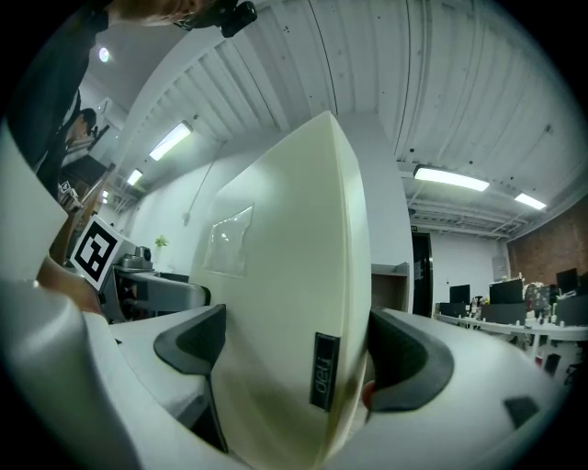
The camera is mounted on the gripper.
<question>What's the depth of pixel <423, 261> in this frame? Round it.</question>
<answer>The depth is 8 feet.</answer>
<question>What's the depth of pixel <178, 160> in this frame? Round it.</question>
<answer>Roughly 7 feet from the viewpoint.</answer>
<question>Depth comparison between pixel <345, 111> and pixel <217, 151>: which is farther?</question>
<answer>It would be pixel <217, 151>.</answer>
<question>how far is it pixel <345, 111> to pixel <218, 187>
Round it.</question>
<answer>The distance is about 5 feet.</answer>
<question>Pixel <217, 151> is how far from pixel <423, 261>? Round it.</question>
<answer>Looks like 15 feet.</answer>
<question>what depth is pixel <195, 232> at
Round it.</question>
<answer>Looks like 4 feet.</answer>
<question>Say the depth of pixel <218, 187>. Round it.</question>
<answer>Roughly 4 feet.</answer>
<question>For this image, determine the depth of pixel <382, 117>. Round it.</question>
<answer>Roughly 4 feet.</answer>
